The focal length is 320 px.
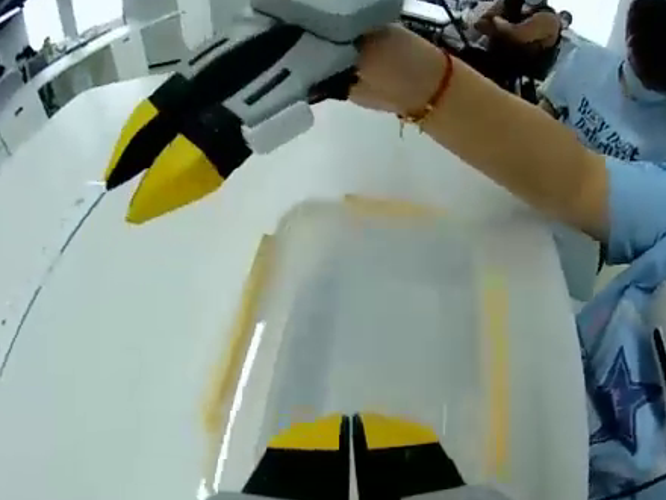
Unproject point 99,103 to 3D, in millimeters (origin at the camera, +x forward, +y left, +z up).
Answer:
(589, 599, 377)

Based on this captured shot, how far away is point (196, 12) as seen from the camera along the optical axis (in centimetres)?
288.7

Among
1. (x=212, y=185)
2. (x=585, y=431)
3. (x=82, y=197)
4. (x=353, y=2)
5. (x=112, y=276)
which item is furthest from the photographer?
(x=82, y=197)

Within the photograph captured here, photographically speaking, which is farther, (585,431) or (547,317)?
(547,317)

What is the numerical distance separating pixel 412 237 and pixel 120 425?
0.971 feet

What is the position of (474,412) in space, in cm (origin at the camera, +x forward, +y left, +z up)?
(18.2, -9.6, -11.1)

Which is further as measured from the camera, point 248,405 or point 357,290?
point 357,290

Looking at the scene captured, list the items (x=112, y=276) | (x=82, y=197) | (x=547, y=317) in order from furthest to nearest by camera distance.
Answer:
(x=82, y=197), (x=112, y=276), (x=547, y=317)

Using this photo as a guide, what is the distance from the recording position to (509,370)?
0.658ft

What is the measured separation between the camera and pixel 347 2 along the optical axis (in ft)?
0.340

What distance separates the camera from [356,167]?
35.6 centimetres

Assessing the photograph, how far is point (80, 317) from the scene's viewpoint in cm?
23.1

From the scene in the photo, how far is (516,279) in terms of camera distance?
0.255 metres

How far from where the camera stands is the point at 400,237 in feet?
0.943

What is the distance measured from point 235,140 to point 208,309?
0.159 metres

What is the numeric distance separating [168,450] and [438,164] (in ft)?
1.291

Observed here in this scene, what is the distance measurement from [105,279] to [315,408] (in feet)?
0.781

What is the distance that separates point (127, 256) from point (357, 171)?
0.864 feet

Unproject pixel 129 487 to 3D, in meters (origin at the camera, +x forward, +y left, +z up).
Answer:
(0.143, 0.147, -0.164)

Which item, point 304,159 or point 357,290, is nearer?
point 357,290

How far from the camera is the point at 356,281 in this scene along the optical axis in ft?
0.842

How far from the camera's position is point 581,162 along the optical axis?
0.732ft

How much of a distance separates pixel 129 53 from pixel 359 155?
286.8 cm
